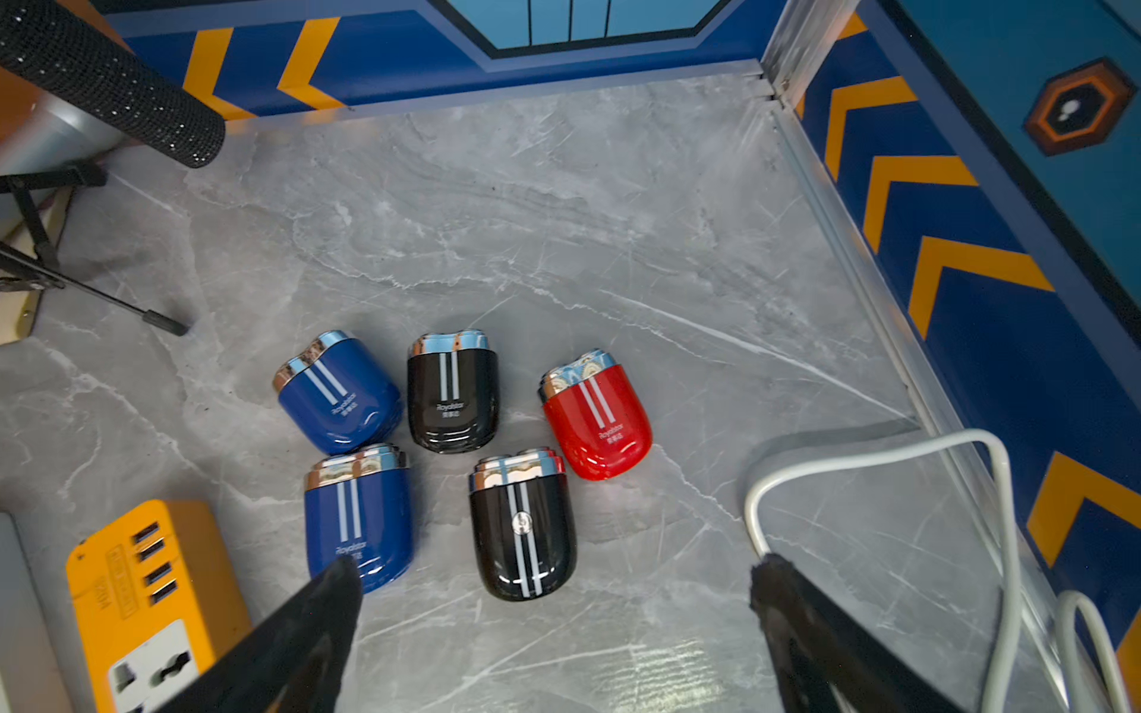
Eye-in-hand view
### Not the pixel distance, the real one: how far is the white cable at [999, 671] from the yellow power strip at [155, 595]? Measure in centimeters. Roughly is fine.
44

